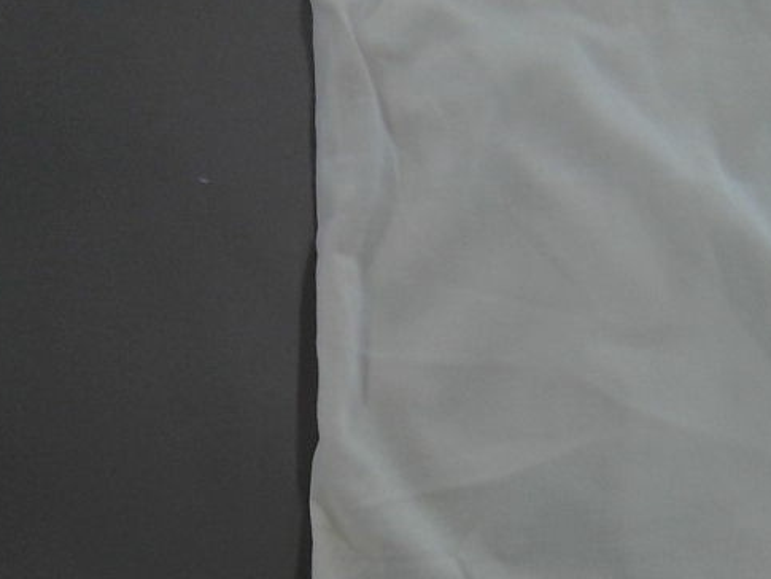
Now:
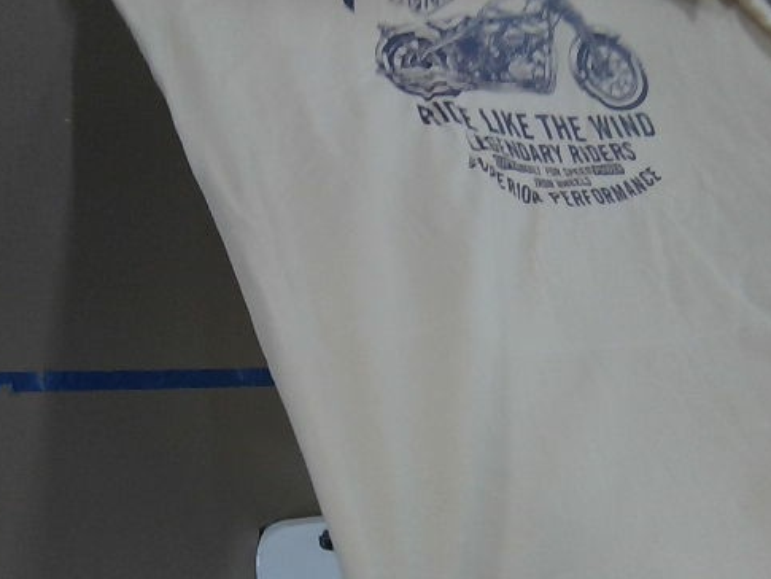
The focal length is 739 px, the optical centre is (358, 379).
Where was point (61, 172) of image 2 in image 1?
[183, 281]
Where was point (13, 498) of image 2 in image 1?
out of view
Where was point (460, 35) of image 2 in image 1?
out of view
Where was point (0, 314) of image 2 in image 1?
[47, 553]
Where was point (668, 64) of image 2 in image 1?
out of view
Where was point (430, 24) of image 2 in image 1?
out of view
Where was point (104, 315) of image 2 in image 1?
[243, 560]
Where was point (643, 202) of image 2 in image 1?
out of view
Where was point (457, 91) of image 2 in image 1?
out of view
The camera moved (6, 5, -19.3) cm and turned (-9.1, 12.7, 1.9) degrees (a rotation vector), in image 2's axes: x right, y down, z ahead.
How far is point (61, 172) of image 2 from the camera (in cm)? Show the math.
In image 1: (183, 281)
Lens distortion: small
With the camera's turn undone = (183, 281) rotated by (9.1, -12.7, -1.9) degrees = (-19, 153)
Disparity in x = -19 - 61 = -80 px
Pixels from centre = -19 - 358 = -377 px
Depth = (focal length * move right - pixels from centre * move ahead) / disparity = (739 * 6 - (-377) * (-19.3)) / (-80) = (4434 - 7276.1) / (-80) = -2842.1 / (-80) = 35.5 cm
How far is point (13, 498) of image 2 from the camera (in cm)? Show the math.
In image 1: out of view, so can't triangulate
Depth by eye ≈ 35.9 cm
